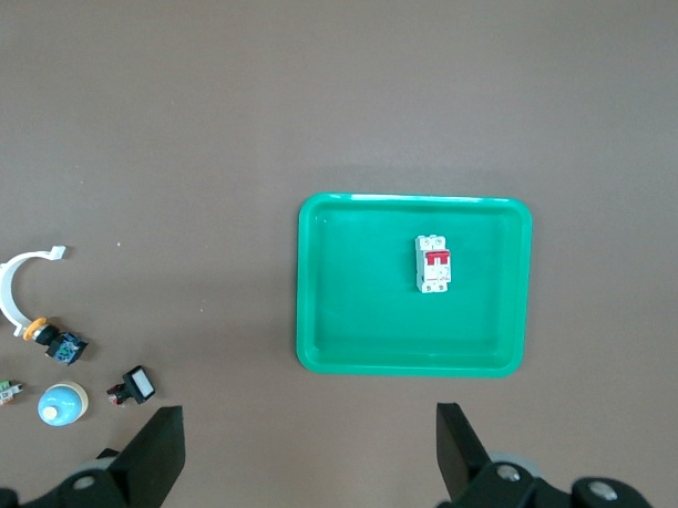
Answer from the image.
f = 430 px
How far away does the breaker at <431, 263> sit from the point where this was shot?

0.577 m

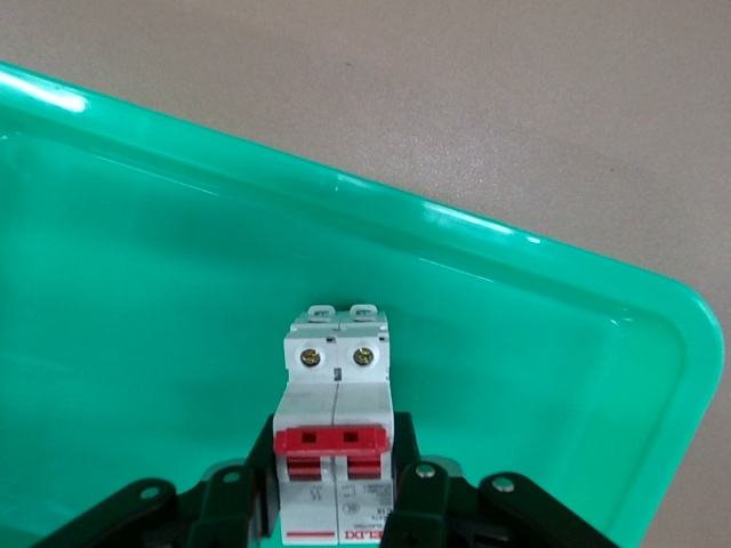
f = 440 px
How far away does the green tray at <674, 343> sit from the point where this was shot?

0.171 m

